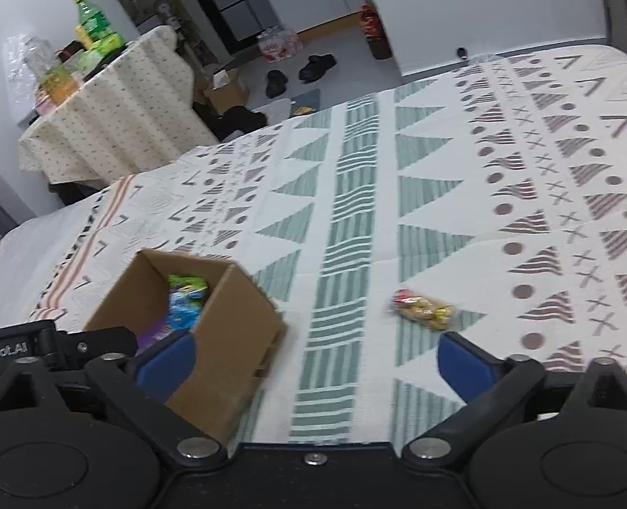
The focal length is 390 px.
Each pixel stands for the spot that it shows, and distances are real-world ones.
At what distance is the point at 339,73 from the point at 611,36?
1.338 m

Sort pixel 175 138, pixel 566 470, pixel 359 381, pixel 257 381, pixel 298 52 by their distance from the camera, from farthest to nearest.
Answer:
pixel 298 52 → pixel 175 138 → pixel 257 381 → pixel 359 381 → pixel 566 470

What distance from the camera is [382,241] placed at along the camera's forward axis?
39.0 centimetres

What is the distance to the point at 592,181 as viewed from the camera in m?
0.306

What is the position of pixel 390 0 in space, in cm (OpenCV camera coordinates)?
(28.5, -93.3, 121.9)

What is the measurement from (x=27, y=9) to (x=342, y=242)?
2.032 m

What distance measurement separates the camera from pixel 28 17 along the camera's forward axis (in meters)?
1.291

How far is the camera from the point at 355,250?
0.400 m

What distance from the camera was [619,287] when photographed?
0.238m

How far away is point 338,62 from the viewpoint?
1.970m

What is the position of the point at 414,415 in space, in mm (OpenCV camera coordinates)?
(72, 115, 259)

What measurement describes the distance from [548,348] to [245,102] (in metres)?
2.159

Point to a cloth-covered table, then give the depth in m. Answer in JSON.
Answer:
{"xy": [113, 117], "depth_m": 0.869}

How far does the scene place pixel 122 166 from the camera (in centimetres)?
94.1

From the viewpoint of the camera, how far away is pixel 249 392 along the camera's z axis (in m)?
0.321

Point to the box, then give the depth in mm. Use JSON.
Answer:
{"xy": [229, 329], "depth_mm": 294}

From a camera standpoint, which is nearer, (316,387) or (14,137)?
(316,387)

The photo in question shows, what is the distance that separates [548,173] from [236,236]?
0.379m

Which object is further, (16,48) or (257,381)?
(16,48)
